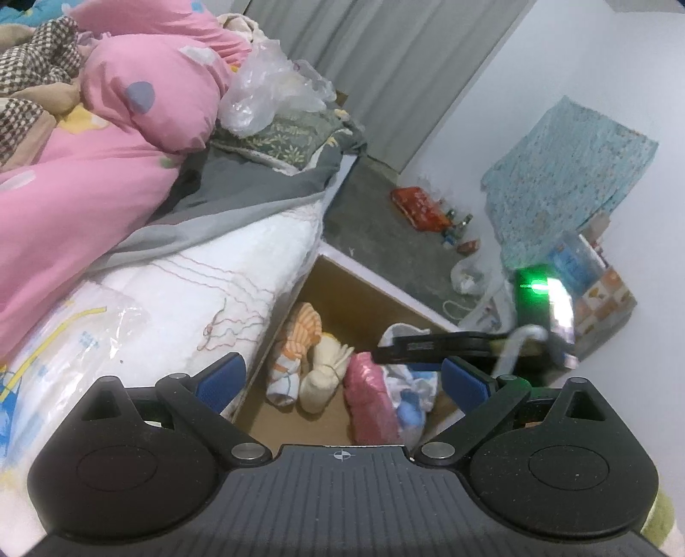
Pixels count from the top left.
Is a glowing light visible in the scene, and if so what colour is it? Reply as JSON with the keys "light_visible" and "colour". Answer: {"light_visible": true, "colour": "green"}
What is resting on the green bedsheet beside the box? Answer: The sheet beside the box is white, not green.
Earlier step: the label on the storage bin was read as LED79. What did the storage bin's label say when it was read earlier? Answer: LED79
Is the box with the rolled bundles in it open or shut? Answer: The box is open at the top.
Camera-wise, the bed @ (206, 274) or the blue cloth @ (570, 180), which is closer? Tell me briefly. Answer: The bed, by the look of it.
